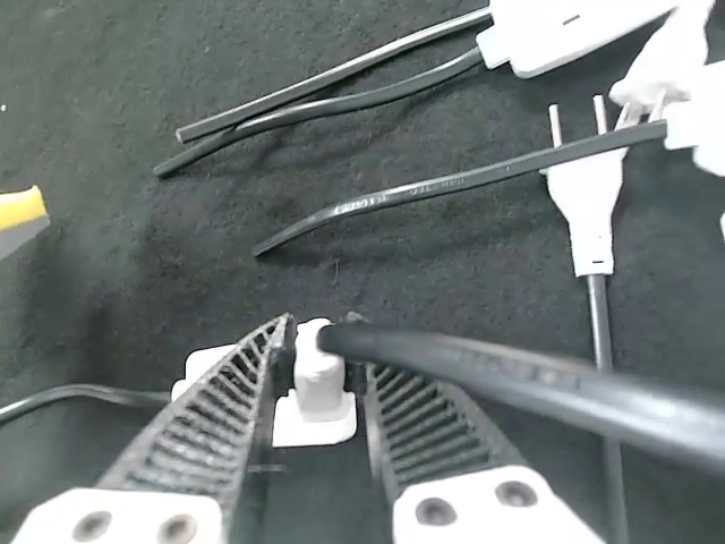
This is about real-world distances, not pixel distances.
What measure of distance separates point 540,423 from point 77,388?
0.16 metres

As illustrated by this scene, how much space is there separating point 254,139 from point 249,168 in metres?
0.01

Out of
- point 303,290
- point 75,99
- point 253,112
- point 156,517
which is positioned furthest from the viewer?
point 75,99

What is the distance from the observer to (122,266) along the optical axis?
0.20 meters

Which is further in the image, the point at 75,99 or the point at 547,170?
the point at 75,99

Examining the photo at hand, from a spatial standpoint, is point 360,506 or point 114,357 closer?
point 360,506

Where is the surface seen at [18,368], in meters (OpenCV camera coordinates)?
(-0.133, 0.041, 0.204)

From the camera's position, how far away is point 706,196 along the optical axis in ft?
0.48

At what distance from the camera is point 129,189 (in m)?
0.21

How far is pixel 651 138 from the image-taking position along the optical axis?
143mm

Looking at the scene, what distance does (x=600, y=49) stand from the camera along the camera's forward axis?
168 millimetres

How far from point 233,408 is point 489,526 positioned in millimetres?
49

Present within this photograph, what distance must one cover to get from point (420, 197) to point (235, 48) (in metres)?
0.11

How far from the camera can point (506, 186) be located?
0.540 feet

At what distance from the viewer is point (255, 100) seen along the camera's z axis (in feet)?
0.68

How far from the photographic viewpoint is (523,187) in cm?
16.3

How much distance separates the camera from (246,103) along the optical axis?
20.7 cm

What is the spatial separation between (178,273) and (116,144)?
0.237 feet

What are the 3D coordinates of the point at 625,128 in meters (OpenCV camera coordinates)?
(0.076, -0.038, 0.146)

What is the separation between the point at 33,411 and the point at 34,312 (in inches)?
1.58

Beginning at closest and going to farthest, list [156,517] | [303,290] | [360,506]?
[156,517] < [360,506] < [303,290]

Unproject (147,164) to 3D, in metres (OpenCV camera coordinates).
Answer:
(-0.086, -0.041, 0.214)

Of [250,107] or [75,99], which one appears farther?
[75,99]
